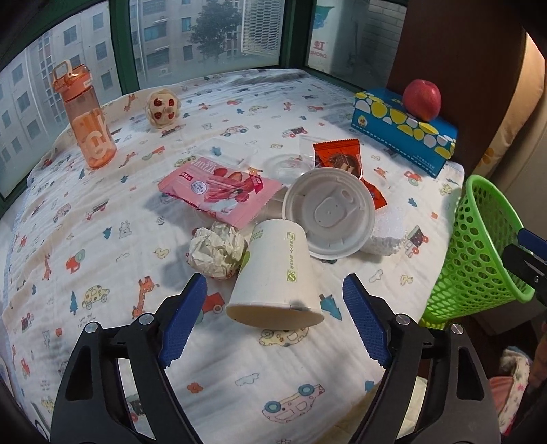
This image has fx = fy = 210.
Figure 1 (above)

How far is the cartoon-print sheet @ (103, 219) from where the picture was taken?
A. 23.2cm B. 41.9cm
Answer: A
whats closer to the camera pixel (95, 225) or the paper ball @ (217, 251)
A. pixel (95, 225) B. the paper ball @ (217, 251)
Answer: B
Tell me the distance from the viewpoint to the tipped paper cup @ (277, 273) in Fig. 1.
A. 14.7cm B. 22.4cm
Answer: A
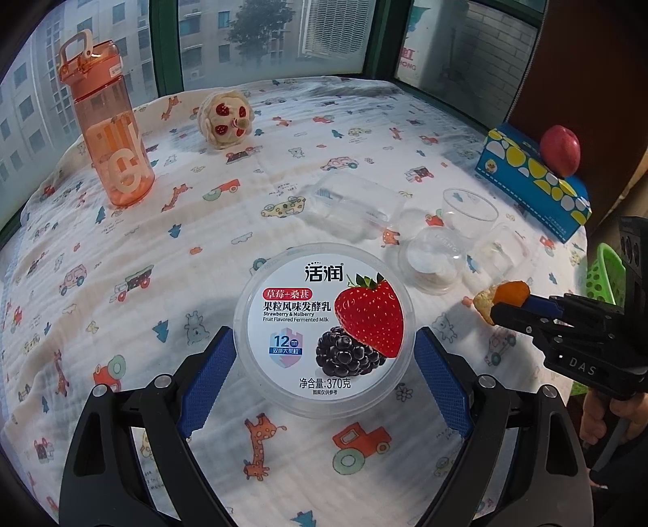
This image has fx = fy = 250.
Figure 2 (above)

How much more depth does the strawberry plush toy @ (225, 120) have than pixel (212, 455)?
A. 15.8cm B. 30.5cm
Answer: A
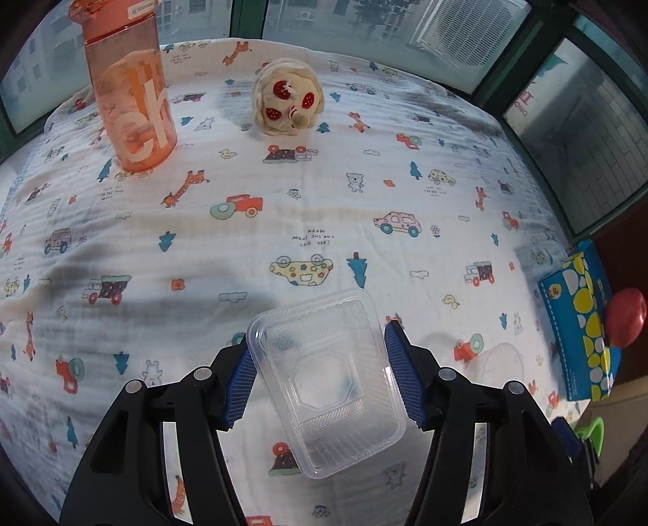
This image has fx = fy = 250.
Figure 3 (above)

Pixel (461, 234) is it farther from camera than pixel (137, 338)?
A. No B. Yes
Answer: B
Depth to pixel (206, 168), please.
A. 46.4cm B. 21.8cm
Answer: B
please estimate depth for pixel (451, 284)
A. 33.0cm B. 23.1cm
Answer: B
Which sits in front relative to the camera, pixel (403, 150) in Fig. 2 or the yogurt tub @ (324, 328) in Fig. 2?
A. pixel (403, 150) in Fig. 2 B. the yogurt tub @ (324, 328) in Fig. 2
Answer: B
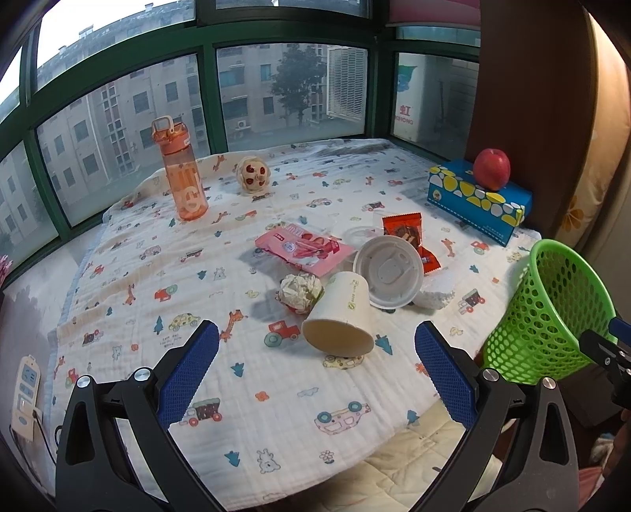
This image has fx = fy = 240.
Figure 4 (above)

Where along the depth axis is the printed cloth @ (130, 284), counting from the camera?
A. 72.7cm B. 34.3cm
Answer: B
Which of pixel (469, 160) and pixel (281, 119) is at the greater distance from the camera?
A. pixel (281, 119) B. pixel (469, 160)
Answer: A
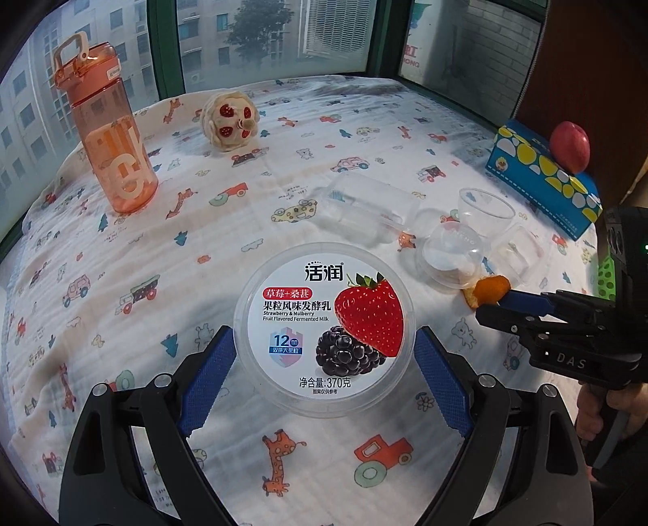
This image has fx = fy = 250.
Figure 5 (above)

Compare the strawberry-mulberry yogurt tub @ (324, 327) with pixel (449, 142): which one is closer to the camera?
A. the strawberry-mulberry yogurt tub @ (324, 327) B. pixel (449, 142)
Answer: A
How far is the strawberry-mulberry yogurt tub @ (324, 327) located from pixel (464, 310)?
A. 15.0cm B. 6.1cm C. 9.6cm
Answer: A
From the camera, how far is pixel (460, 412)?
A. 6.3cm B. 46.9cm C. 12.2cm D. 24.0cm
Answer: A
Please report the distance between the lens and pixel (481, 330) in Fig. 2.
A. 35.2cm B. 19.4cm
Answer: B
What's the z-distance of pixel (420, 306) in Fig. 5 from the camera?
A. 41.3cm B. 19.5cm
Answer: B
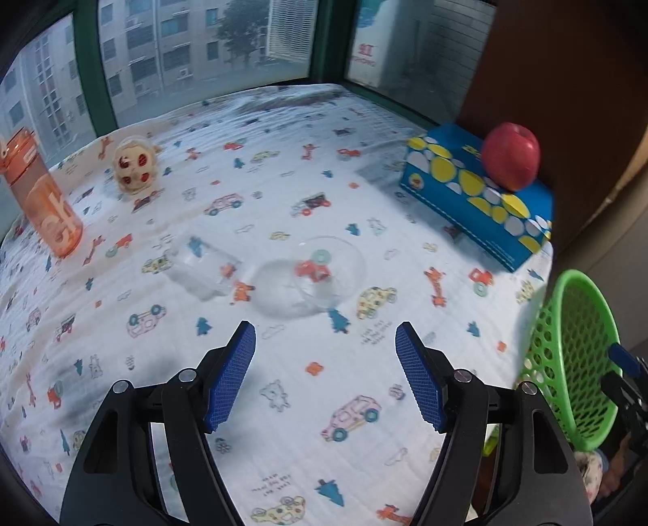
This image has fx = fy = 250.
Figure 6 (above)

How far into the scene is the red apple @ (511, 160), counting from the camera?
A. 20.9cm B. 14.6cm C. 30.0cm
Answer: A
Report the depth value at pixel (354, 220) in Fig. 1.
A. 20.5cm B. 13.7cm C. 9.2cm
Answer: A
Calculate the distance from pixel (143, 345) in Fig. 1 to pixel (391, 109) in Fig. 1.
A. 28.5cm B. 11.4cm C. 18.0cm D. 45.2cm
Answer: D
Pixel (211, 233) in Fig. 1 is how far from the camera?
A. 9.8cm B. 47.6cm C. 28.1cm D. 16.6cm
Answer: D
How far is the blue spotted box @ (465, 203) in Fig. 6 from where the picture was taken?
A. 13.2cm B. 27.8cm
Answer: B
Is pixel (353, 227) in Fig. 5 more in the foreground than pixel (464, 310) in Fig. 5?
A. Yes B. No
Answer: B
